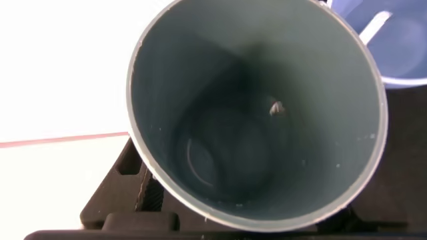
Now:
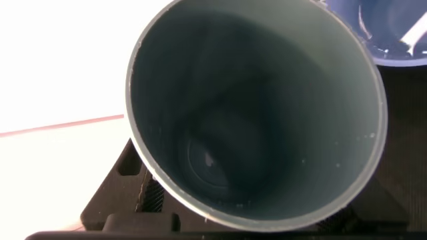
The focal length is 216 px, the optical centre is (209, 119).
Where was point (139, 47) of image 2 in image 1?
on the gripper
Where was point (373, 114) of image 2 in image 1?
on the gripper
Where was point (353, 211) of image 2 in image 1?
on the gripper
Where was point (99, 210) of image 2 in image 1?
on the gripper
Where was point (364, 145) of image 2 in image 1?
on the gripper
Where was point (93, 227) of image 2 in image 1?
on the gripper
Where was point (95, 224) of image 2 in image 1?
on the gripper
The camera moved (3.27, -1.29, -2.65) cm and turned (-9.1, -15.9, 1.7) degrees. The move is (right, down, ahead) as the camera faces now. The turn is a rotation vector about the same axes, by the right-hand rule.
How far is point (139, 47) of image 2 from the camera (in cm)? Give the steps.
Match in image 1: it moves with the camera, so can't triangulate
Depth ~ 6.2 cm
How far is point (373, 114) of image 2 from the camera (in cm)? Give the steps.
Match in image 1: it moves with the camera, so can't triangulate
Depth ~ 6.2 cm
